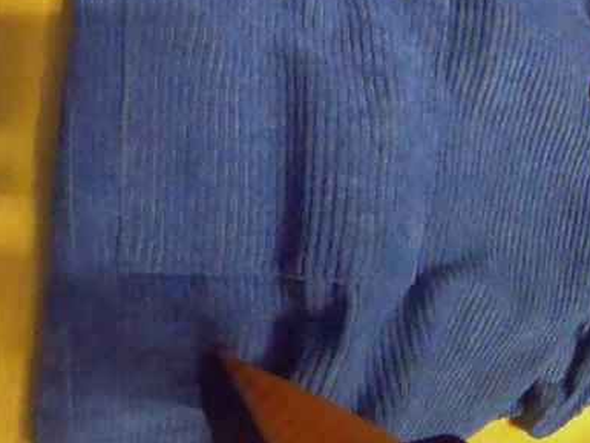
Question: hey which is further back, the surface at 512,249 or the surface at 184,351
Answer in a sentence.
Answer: The surface at 512,249 lies farther out.

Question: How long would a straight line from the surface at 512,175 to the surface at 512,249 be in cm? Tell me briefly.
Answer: About 2.9 cm apart.

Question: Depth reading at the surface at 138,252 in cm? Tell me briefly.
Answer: Roughly 13.4 cm.

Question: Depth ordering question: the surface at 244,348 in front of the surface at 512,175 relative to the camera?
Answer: yes

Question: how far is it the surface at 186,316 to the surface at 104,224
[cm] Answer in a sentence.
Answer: They're about 4.0 cm apart.

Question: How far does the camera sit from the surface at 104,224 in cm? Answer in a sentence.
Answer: It's roughly 13.1 cm from the lens.

